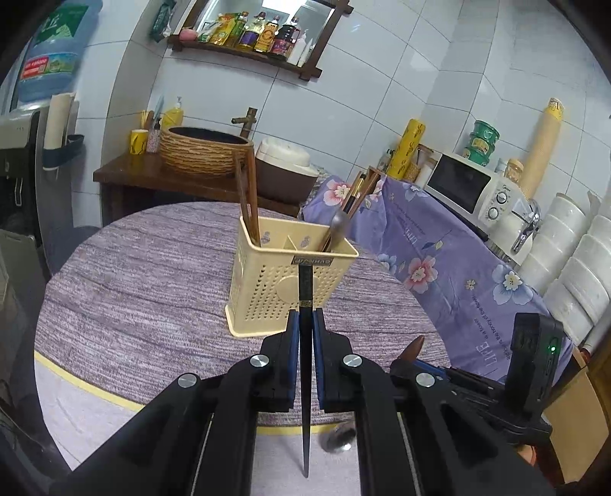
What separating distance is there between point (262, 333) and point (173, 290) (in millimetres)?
157

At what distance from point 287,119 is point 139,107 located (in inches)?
29.38

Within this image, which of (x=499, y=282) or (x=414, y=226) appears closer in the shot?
(x=499, y=282)

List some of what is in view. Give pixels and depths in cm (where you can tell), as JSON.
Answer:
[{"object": "holder", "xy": [264, 282], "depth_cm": 25.9}, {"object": "black chopstick", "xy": [306, 290]}]

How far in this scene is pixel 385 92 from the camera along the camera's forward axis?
104.1 cm

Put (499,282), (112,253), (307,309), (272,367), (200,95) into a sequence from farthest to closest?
(200,95), (499,282), (112,253), (307,309), (272,367)

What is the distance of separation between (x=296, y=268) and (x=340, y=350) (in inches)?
7.02

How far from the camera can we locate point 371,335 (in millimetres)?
402

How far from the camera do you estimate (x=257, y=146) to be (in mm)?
1081

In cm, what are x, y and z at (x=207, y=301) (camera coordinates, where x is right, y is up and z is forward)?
(-15.3, -7.0, 33.6)

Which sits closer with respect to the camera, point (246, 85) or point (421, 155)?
point (246, 85)

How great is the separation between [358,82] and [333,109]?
22.3 cm

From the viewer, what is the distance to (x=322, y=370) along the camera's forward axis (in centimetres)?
7.8

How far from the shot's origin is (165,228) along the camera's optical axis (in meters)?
0.439

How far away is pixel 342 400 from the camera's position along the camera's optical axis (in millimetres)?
64

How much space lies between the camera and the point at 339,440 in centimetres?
20.7

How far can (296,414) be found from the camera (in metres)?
0.238

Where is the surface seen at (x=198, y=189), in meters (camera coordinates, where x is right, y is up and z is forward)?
(-0.355, 0.217, 0.689)
